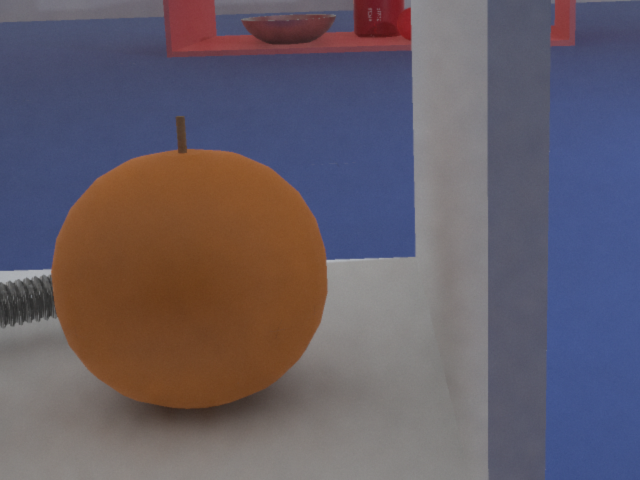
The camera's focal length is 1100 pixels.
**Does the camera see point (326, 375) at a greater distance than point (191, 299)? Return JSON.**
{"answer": true}

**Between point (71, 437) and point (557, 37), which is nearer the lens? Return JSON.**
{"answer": "point (71, 437)"}

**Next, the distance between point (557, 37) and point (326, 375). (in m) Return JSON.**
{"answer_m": 1.283}

